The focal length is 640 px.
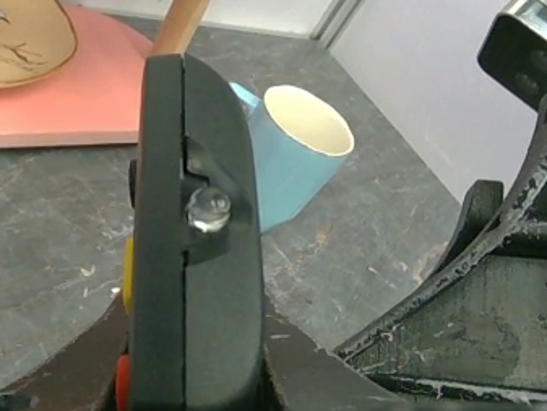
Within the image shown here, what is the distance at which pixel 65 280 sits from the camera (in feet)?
1.385

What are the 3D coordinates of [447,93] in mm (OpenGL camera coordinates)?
(222, 145, -849)

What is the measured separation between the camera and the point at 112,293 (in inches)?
17.15

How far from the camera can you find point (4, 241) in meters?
0.416

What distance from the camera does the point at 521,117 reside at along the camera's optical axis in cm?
78.5

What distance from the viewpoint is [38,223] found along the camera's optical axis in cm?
44.2

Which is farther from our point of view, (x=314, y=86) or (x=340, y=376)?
(x=314, y=86)

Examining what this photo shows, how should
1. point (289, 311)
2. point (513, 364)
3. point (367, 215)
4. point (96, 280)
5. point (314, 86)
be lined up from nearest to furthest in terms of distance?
point (513, 364), point (96, 280), point (289, 311), point (367, 215), point (314, 86)

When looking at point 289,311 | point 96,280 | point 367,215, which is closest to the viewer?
point 96,280

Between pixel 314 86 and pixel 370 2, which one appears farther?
pixel 370 2

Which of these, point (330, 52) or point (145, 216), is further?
point (330, 52)

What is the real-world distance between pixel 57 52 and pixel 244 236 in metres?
0.483

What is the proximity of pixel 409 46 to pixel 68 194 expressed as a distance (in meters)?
0.569

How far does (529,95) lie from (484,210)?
44 millimetres

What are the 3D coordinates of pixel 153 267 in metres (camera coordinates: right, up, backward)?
(-0.014, -0.007, -0.073)

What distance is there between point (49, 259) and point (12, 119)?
0.114 metres

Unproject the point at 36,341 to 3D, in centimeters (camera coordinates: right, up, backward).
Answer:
(-14.6, -8.4, -38.0)

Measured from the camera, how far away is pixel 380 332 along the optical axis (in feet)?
0.520

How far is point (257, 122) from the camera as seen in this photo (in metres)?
0.494

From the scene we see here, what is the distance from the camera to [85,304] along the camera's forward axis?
0.417m

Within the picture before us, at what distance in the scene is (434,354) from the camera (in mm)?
156

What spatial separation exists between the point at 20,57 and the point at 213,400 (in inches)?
19.26
